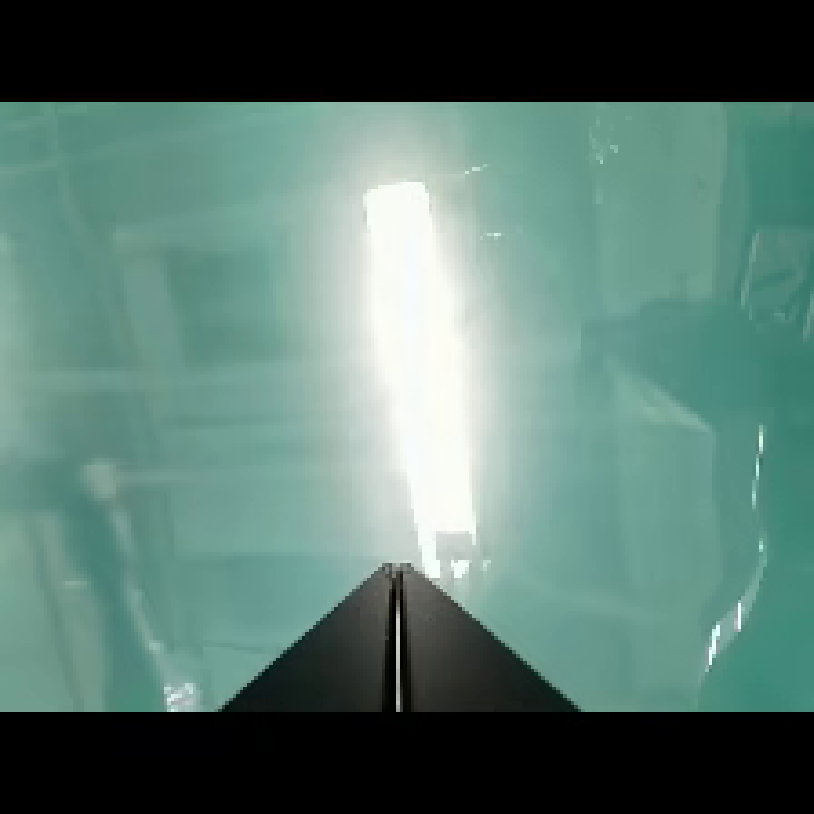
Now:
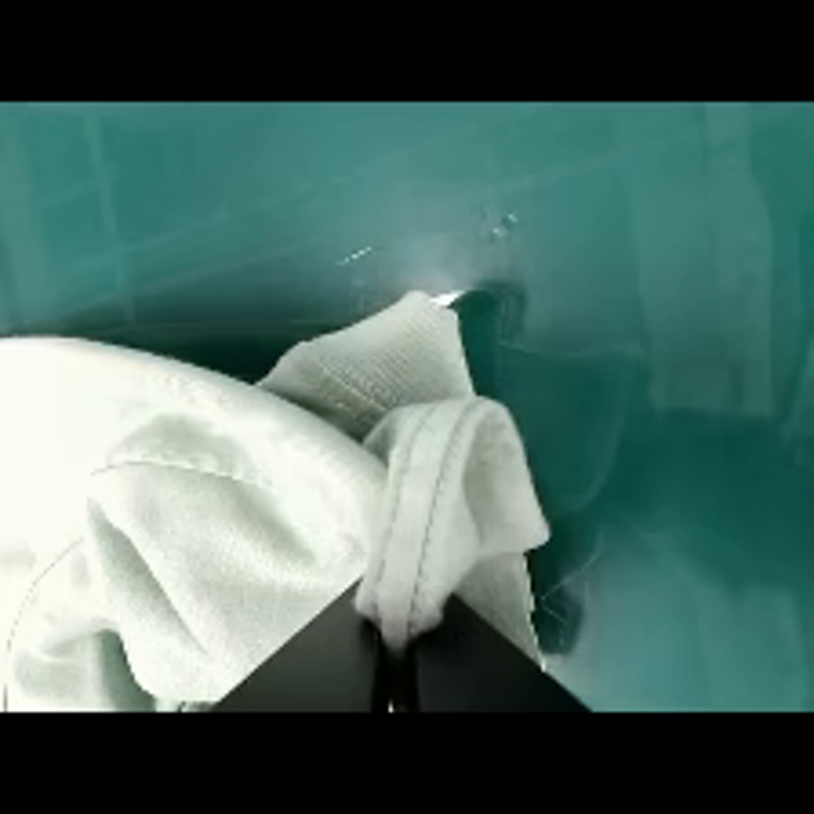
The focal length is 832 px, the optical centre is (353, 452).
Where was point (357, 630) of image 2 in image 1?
on the gripper
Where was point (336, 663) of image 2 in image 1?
on the gripper
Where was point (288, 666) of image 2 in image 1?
on the gripper
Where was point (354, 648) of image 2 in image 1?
on the gripper
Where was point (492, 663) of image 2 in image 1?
on the gripper
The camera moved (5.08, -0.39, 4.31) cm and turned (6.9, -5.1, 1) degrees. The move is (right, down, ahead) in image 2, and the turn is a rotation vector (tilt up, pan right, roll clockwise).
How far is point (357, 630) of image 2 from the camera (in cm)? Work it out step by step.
Match in image 1: it moves with the camera, so can't triangulate
Estimated depth: about 15.6 cm
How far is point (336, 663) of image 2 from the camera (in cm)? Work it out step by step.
Match in image 1: it moves with the camera, so can't triangulate
Estimated depth: about 14.2 cm
